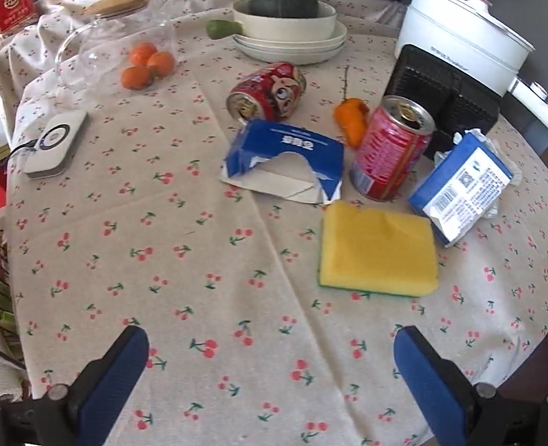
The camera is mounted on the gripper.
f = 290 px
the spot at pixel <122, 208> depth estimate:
22.6 centimeters
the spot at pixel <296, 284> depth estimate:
20.7 centimeters
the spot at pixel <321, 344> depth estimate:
18.4 centimeters
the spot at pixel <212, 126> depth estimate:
28.8 centimeters
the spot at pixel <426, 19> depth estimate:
32.5 centimeters
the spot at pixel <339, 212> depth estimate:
20.8 centimeters
